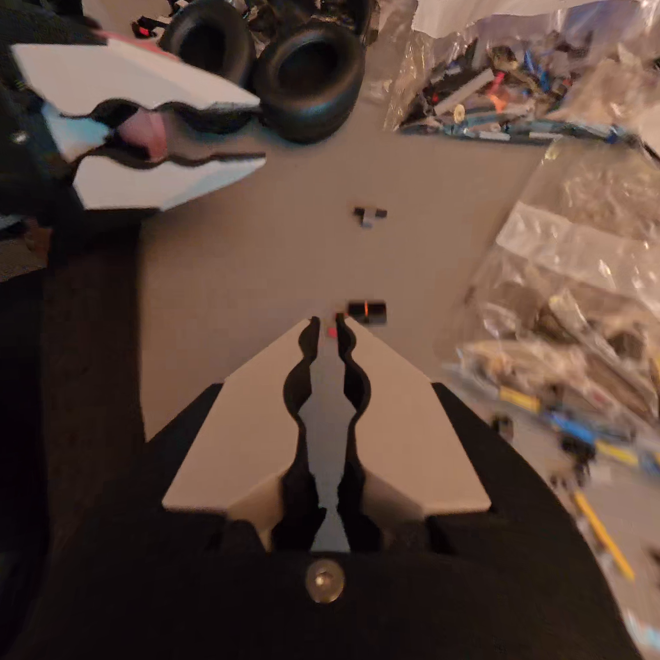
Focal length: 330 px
Say the depth of the grey connector at (369, 216). A rough figure will do. Tell me briefly. -> 244 mm or so.
Now find how far the surface at (333, 165) is from the grey connector at (369, 216). A rough figure will do. Answer in a sentence. -> I'd say 64 mm.
Which has the larger depth value, the surface at (630, 414) or the surface at (203, 599)? Answer in a sentence. -> The surface at (630, 414) is more distant.
If I'm looking through this camera, how far away is the surface at (294, 226)? A rough figure will do. Tell me briefly. -> 251 mm from the camera.
Camera-to-surface at (19, 615) range? A rough figure will do. Tell me briefly. -> 199 mm from the camera.
How far does the camera sit from the surface at (333, 165)? A rough figure will do. Tell me briefly. -> 276 mm.
